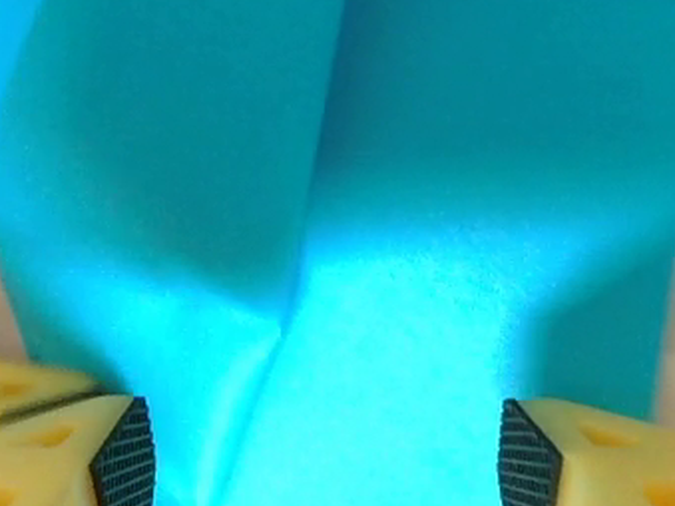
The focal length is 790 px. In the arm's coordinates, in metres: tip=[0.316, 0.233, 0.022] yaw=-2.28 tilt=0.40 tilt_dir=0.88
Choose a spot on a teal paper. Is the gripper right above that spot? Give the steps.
Teal paper: at (321, 130)
Where the gripper would land: (370, 357)
Offset right in the picture ≈ -0.007 m
Offset up in the picture ≈ 0.034 m
Picture right, in the arm's axes = (cos(yaw), sin(yaw)) = (cos(-2.28), sin(-2.28)) = (-0.651, -0.759)
Picture up, in the arm's axes = (-sin(yaw), cos(yaw)) = (0.759, -0.651)
Move = offset right * picture right + offset up * picture up = -0.007 * (-0.651, -0.759) + 0.034 * (0.759, -0.651) = (0.030, -0.017) m
Goal = tip + move = (0.316, 0.233) + (0.030, -0.017) = (0.346, 0.216) m
Length of the move = sqrt(0.030^2 + (-0.017)^2) = 0.034 m
Lined up (within 0.02 m)? 0.034 >= 0.02, so no
